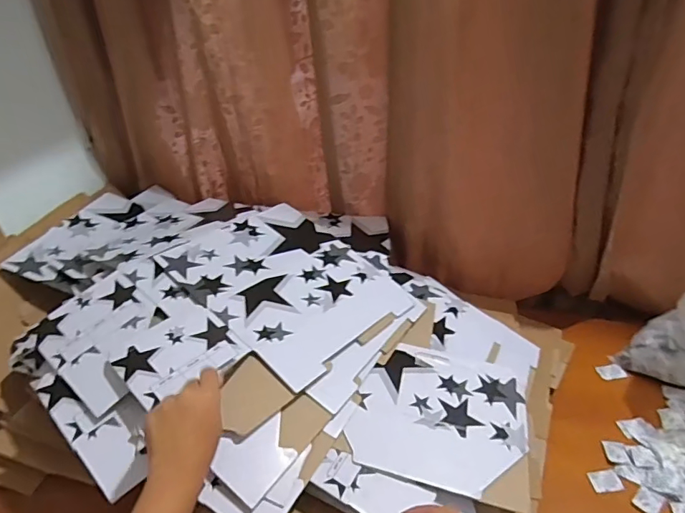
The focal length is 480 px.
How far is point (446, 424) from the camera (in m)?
0.636
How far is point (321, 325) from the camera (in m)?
0.727
